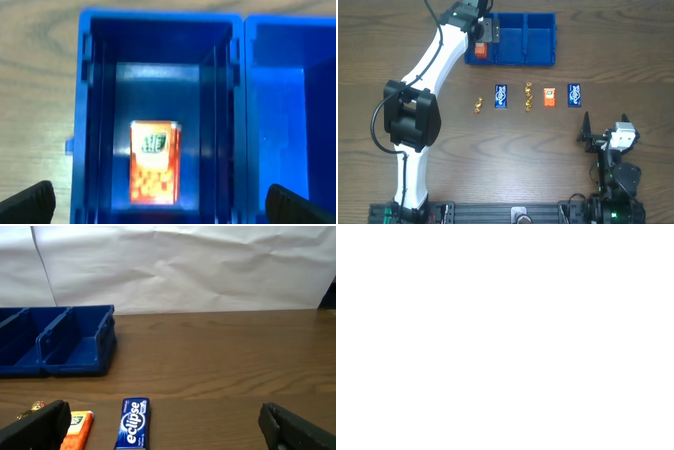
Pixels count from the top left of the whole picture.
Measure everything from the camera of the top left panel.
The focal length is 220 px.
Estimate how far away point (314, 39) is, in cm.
15.1
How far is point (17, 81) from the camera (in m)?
0.211
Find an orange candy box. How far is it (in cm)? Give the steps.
Position in the image: (154, 170)
Endpoints: (154, 204), (155, 121)
Size in pixels = sqrt((155 - 154)^2 + (204 - 121)^2) = 83 px
Actual size: about 6.0 cm
Depth = focal length * actual size / size in pixels = 220 * 6.0 / 83 = 15.9 cm
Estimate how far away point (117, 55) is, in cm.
18.8
